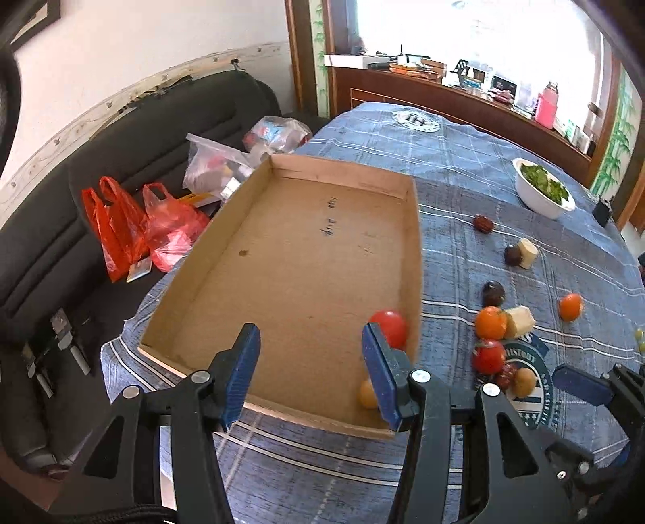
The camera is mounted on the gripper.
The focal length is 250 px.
**The black sofa seen at (133,161) vs the spot at pixel (333,331): is the first one farther from the camera? Answer yes or no.**
Yes.

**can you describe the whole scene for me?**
a table with a blue patterned cloth holds an open cardboard tray, a white bowl of greens and a scatter of small round produce and pale chunks. a black sofa with red and clear plastic bags on it is to the left, and a bright window with a cluttered wooden ledge is at the back. dark gripper jaws reach in from the bottom.

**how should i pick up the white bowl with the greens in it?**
keep it level, grip the rim gently

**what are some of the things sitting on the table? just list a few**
cardboard tray, white bowl of greens, tomatoes, pale chunks

